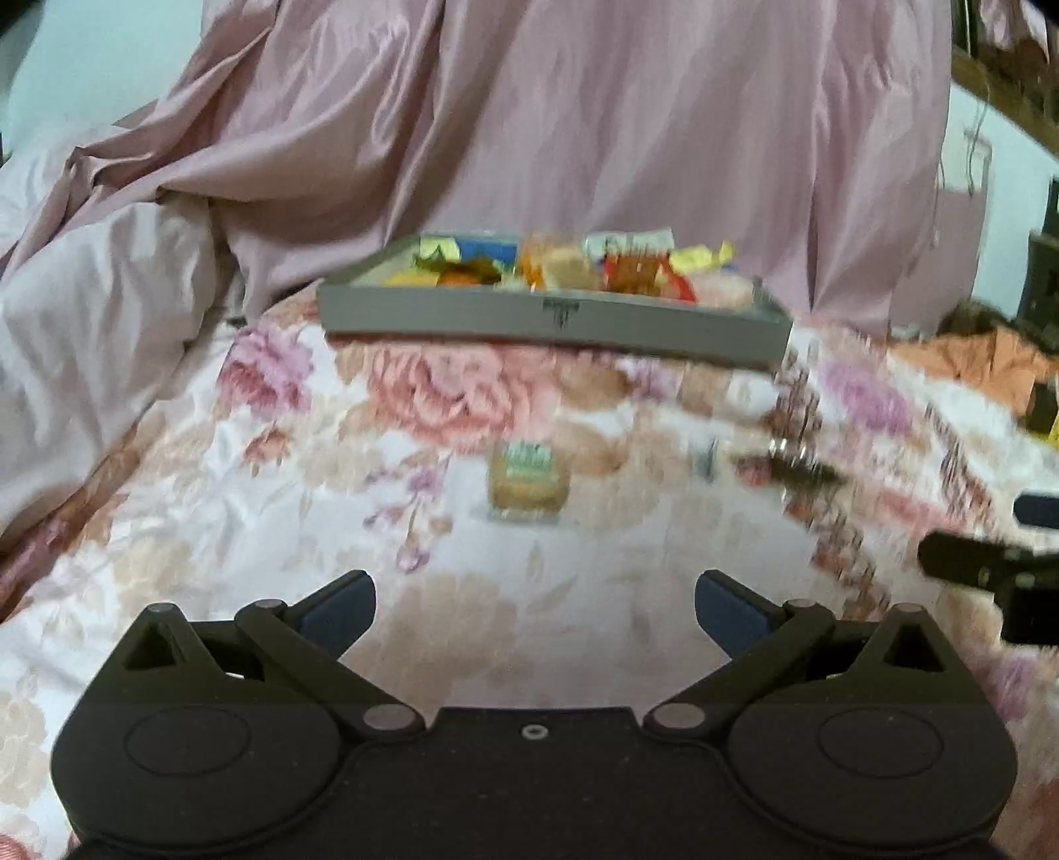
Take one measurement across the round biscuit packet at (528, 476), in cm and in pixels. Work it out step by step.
Actual span: about 4.9 cm
Edges: (527, 520), (529, 442)
Apparent span = sqrt((529 - 527)^2 + (520 - 442)^2) = 78 px
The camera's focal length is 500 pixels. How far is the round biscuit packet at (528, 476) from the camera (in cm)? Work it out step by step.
Depth = focal length * actual span / apparent span = 500 * 4.9 / 78 = 31.4 cm
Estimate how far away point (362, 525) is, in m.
0.283
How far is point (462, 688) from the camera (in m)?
0.200
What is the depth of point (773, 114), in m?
0.489
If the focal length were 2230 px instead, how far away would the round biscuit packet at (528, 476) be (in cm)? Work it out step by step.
Depth = focal length * actual span / apparent span = 2230 * 4.9 / 78 = 140.1 cm
